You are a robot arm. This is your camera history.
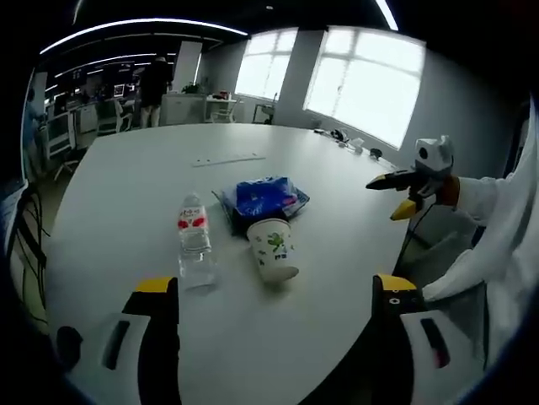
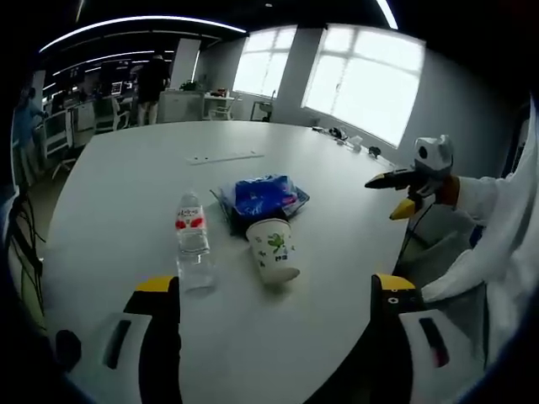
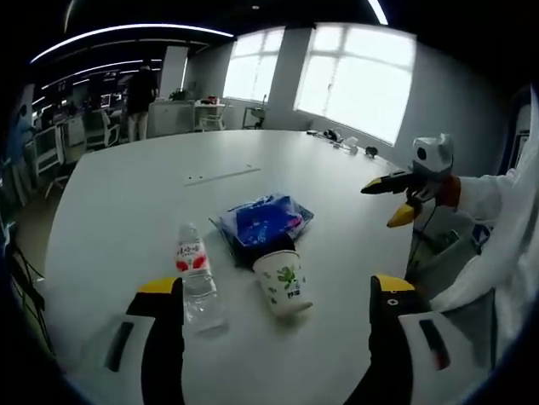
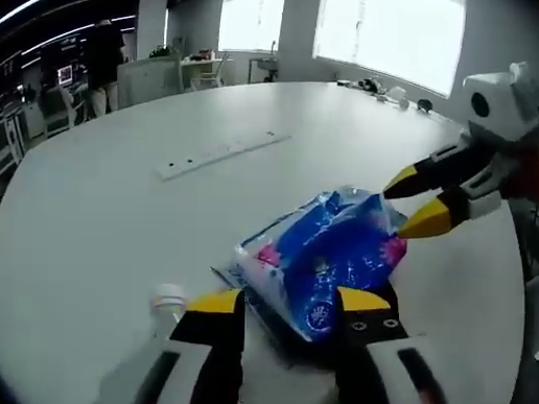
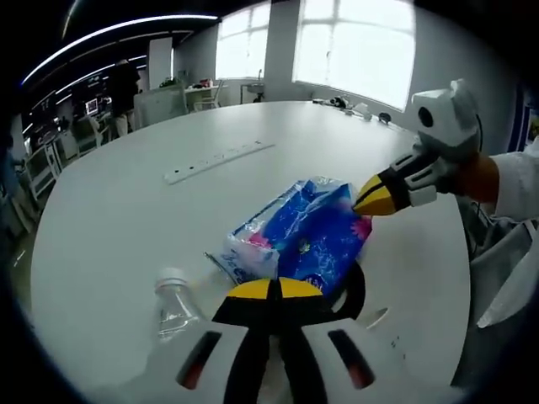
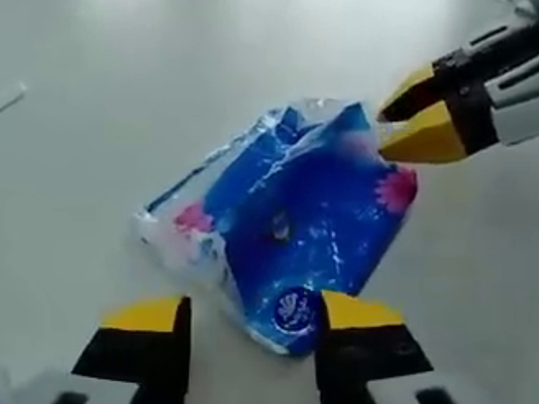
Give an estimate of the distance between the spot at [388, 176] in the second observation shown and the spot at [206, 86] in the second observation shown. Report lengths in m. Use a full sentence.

The distance separating the spot at [388, 176] in the second observation shown and the spot at [206, 86] in the second observation shown is roughly 6.42 metres.

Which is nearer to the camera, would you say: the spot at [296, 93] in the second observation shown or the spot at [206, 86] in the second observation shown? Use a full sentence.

The nearer to the camera, of the spot at [296, 93] in the second observation shown and the spot at [206, 86] in the second observation shown, is the spot at [296, 93] in the second observation shown.

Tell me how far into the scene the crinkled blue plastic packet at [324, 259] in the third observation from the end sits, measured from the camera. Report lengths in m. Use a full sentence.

The crinkled blue plastic packet at [324, 259] in the third observation from the end lies at roughly 0.17 metres from the camera.

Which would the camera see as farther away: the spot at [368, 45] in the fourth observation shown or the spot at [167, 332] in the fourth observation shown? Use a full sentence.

Checking the spot at [368, 45] in the fourth observation shown against the spot at [167, 332] in the fourth observation shown, the farther from the camera turns out to be the spot at [368, 45] in the fourth observation shown.

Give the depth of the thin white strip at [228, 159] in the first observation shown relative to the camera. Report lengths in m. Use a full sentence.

The camera sees the thin white strip at [228, 159] in the first observation shown at a depth of 0.59 metres.

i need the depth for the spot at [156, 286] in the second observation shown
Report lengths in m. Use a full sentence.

In camera coordinates, the spot at [156, 286] in the second observation shown has a depth of 0.08 metres.

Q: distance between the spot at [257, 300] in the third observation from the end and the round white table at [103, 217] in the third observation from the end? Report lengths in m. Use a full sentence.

The 3D distance between the spot at [257, 300] in the third observation from the end and the round white table at [103, 217] in the third observation from the end comes to 0.24 metres.

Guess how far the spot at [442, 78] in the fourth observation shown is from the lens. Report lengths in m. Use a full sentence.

The distance from the camera to the spot at [442, 78] in the fourth observation shown is 1.42 metres.

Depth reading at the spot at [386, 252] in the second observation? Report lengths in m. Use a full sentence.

Measured from the camera, the spot at [386, 252] in the second observation is 0.37 metres away.

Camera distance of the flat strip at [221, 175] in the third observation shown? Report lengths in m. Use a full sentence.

Relative to the camera, the flat strip at [221, 175] in the third observation shown sits at a depth of 0.56 metres.

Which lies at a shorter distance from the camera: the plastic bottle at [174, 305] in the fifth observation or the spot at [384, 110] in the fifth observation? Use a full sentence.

Comparing the plastic bottle at [174, 305] in the fifth observation with the spot at [384, 110] in the fifth observation, the nearer to the camera is the plastic bottle at [174, 305] in the fifth observation.

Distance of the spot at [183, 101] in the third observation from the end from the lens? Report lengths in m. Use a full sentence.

By my estimate, the spot at [183, 101] in the third observation from the end is 0.68 metres from the camera.

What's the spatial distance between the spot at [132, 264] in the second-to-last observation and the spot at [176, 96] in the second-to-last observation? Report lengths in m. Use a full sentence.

The estimated distance from the spot at [176, 96] in the second-to-last observation to the spot at [132, 264] in the second-to-last observation is 1.44 metres.

